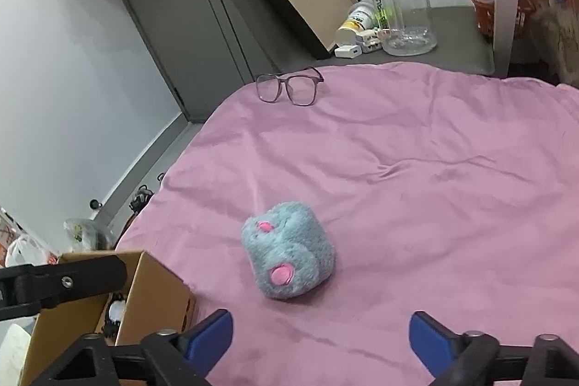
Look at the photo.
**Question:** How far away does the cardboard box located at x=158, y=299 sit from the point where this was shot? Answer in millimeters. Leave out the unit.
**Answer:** 286

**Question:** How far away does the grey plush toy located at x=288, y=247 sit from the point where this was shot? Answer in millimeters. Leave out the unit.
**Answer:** 282

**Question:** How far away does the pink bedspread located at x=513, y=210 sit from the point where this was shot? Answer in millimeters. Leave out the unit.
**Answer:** 304

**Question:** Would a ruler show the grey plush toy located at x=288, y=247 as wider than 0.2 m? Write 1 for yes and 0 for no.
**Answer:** 0

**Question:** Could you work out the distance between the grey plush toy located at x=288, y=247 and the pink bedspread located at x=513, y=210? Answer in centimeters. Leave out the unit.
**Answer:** 22.2

